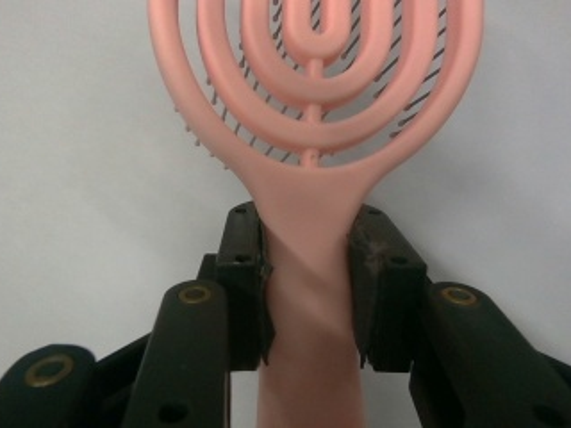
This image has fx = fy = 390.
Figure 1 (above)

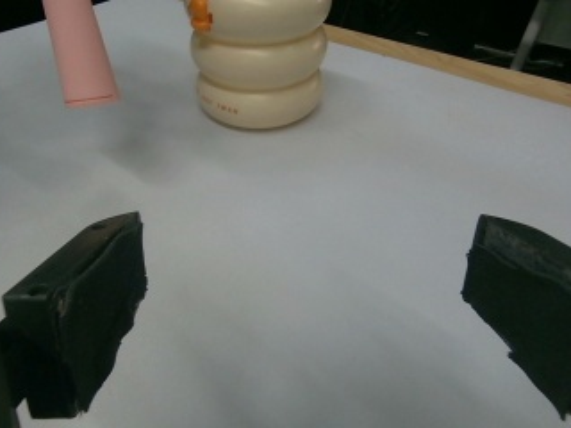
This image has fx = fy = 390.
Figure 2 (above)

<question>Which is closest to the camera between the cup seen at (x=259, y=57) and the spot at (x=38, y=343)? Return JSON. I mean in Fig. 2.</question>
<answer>{"value": "spot at (x=38, y=343)"}</answer>
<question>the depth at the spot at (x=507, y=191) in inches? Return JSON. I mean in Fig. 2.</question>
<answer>{"value_in": 9.9}</answer>
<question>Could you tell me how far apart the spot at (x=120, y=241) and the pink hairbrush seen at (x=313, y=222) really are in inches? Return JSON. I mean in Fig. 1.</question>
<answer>{"value_in": 3.6}</answer>
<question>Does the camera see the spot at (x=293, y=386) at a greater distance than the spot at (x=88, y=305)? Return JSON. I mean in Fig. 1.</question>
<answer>{"value": false}</answer>
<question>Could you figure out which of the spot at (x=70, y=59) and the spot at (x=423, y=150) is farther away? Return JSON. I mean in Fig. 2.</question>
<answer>{"value": "spot at (x=423, y=150)"}</answer>
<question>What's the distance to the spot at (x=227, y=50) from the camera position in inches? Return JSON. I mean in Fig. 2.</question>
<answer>{"value_in": 10.0}</answer>
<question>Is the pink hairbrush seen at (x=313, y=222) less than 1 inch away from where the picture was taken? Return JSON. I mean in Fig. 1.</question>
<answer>{"value": false}</answer>
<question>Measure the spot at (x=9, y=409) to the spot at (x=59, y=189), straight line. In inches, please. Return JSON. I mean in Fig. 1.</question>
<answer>{"value_in": 4.8}</answer>
